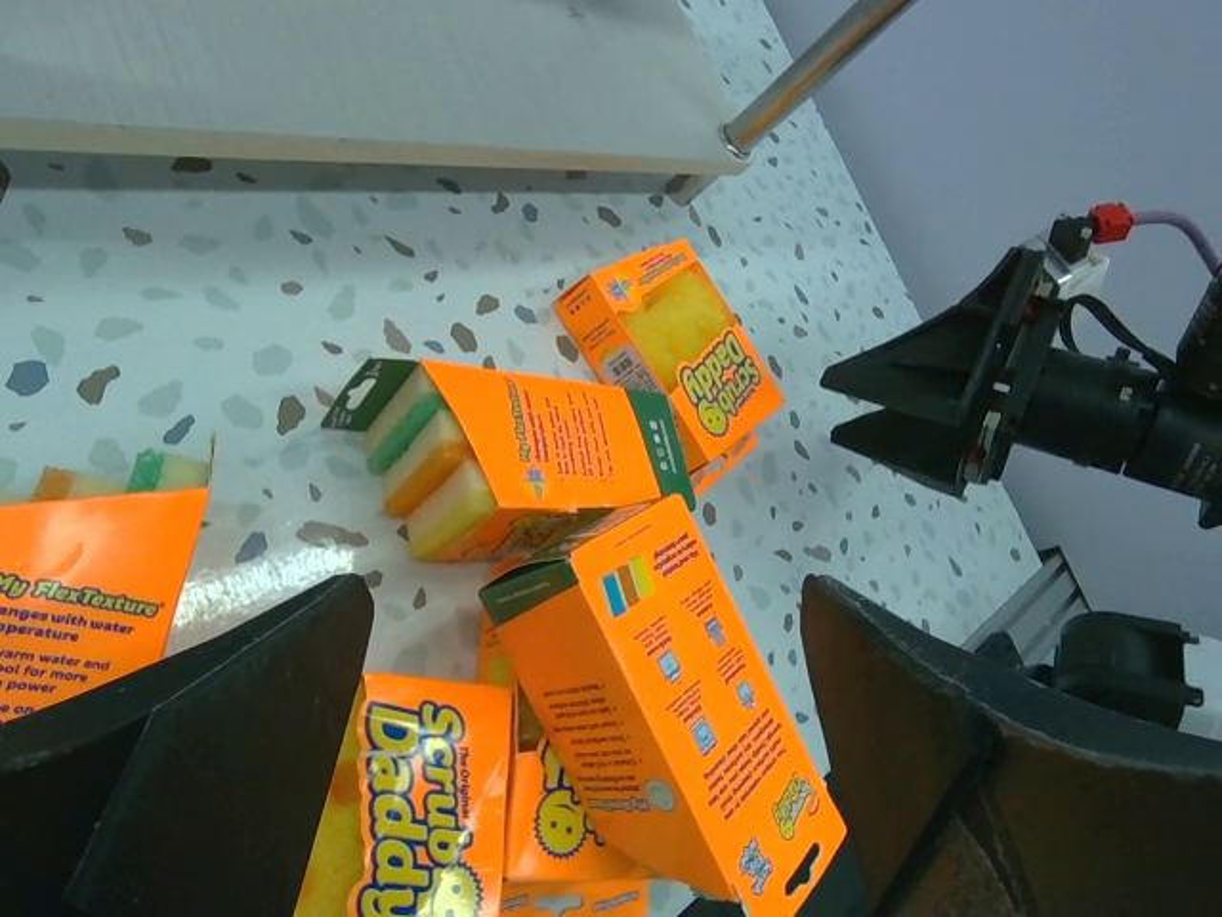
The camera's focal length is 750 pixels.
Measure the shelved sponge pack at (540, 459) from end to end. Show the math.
Actual span ≈ 15.2 cm
Edge pixels: (367, 459), (682, 459)
Apparent span = 682 - 367 = 315 px
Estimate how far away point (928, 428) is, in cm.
45.7
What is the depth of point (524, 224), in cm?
47.7
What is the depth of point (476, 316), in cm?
42.7
